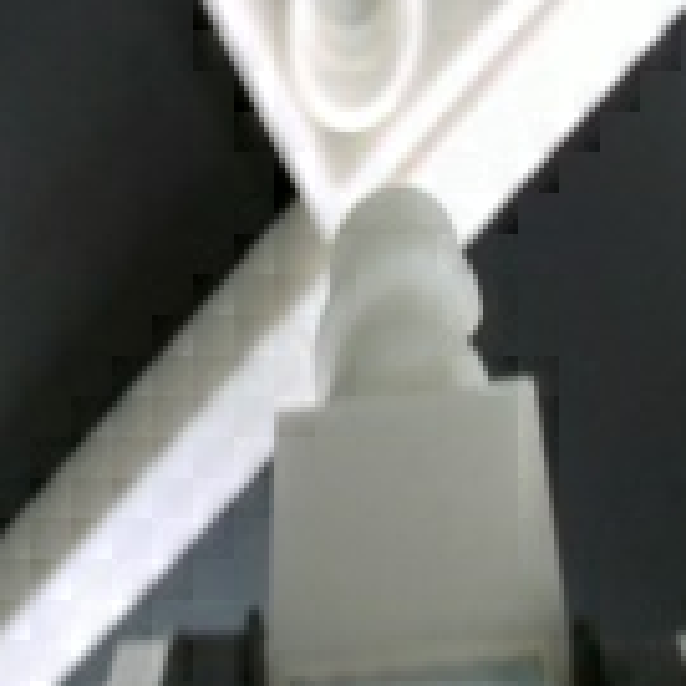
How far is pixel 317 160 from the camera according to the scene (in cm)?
18.2

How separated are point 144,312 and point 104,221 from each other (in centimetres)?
1.7

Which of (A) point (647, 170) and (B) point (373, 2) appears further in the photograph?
(A) point (647, 170)

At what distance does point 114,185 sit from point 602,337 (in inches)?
5.27

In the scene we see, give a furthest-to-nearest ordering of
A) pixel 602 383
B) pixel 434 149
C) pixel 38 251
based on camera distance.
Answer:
pixel 602 383 > pixel 38 251 > pixel 434 149

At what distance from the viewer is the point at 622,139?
204mm

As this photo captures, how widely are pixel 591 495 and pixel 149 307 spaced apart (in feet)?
0.441

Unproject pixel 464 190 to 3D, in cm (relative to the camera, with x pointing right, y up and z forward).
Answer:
(2.9, 2.0, 18.7)

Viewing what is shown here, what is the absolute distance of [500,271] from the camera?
21.4cm

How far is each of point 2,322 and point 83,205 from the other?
3.0 centimetres

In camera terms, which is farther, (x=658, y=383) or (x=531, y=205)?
(x=658, y=383)

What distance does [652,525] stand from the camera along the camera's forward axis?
9.89 inches

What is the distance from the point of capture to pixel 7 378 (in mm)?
215

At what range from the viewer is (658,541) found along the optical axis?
0.254 meters

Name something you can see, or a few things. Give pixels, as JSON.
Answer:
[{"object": "leg", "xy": [419, 470]}]

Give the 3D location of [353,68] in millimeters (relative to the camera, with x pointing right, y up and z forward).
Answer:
(2, 35, 182)

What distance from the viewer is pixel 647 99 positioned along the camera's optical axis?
0.201 meters

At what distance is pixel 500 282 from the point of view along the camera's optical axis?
0.707 ft
